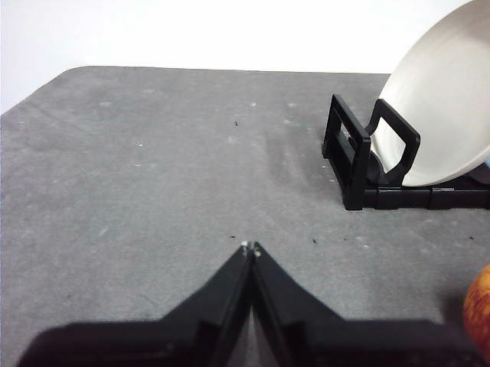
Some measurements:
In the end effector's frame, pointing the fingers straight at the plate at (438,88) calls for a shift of 209 millimeters to the right and 35 millimeters up.
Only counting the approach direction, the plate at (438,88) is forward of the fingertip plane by 288 millimeters.
